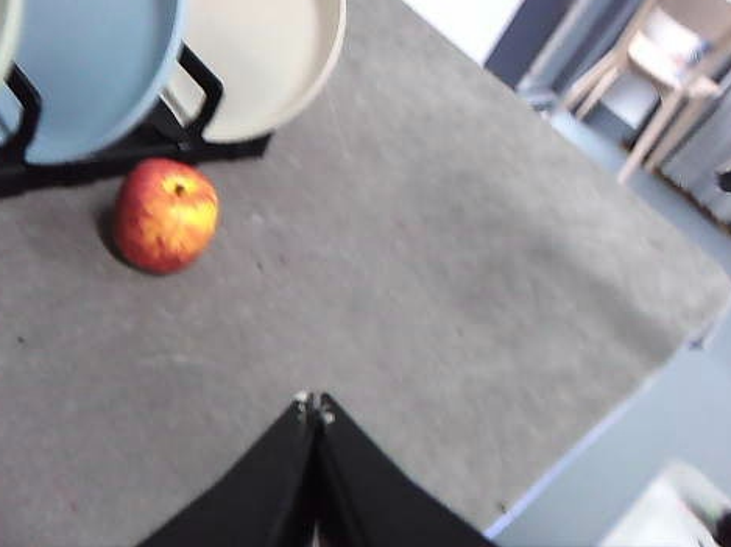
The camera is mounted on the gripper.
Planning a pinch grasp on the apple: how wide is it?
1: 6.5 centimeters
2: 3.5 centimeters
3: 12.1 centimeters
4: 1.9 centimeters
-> 1: 6.5 centimeters
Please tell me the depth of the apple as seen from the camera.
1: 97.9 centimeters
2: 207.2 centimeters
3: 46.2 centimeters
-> 3: 46.2 centimeters
